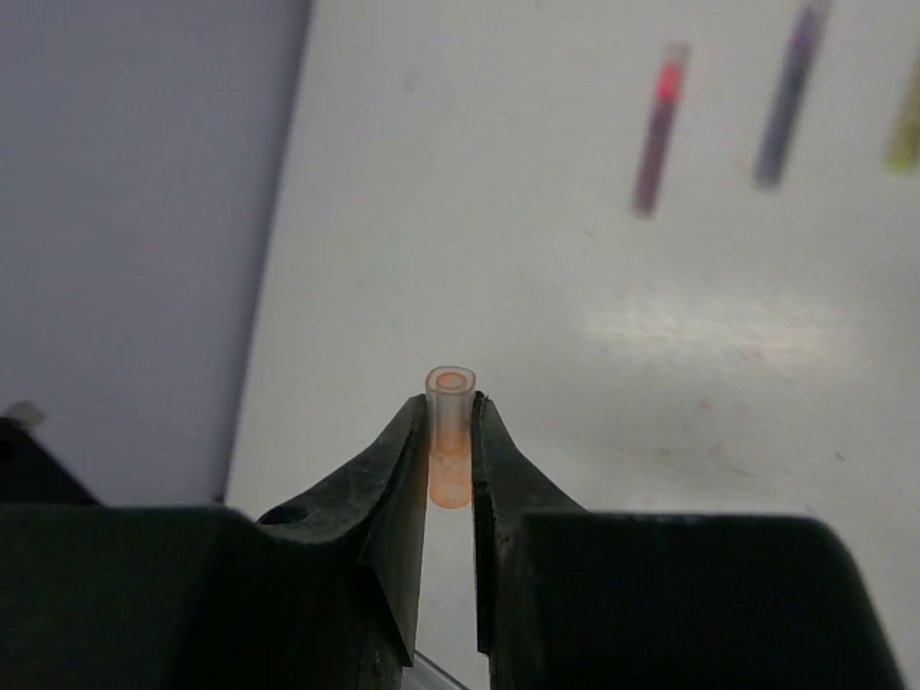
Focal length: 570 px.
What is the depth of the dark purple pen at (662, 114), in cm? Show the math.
True span ≈ 11.5 cm
Opposite edges: (641, 214), (677, 44)
Apparent span = √((677 − 641)² + (214 − 44)²) = 174 px
Depth = focal length × true span ÷ apparent span = 570 × 11.5 ÷ 174 = 37.7 cm
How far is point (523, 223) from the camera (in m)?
0.44
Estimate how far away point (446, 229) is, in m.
0.50
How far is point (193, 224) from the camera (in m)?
0.71
